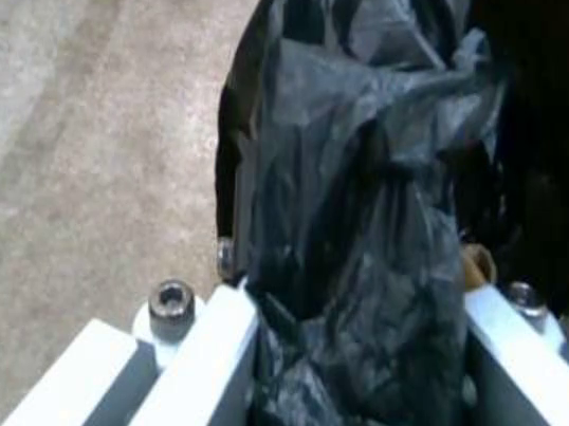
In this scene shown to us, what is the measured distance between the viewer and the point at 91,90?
67.6 centimetres

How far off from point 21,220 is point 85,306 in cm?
10.9

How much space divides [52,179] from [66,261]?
89 millimetres

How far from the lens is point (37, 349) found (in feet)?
1.632

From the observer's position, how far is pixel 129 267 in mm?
566

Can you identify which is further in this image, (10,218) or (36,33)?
(36,33)

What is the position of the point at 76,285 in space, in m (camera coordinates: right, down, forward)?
(-0.217, 0.057, 0.539)

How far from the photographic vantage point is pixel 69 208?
58.0 cm

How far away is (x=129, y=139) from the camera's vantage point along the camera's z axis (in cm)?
65.2

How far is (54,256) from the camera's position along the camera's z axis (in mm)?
547

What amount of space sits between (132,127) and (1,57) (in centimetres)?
19.3

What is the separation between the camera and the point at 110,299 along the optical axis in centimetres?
54.2

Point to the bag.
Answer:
[358,190]

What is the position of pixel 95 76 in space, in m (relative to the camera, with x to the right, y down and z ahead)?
(-0.258, -0.139, 0.689)

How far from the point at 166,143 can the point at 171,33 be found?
0.576ft

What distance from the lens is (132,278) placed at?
22.10 inches

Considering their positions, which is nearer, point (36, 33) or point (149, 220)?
point (149, 220)
